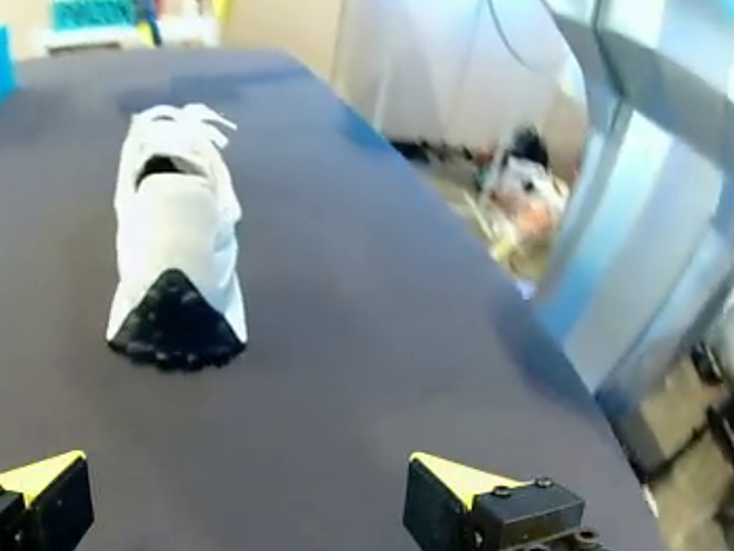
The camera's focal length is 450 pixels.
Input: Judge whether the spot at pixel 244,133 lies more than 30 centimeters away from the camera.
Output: Yes.
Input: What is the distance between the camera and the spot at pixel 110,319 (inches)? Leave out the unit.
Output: 10.7
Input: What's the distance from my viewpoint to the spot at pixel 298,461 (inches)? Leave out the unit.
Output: 9.2
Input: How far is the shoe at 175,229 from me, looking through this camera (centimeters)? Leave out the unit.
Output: 20.7
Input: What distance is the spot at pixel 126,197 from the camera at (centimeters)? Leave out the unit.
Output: 24.1
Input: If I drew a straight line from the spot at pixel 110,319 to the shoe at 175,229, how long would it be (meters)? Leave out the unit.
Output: 0.118
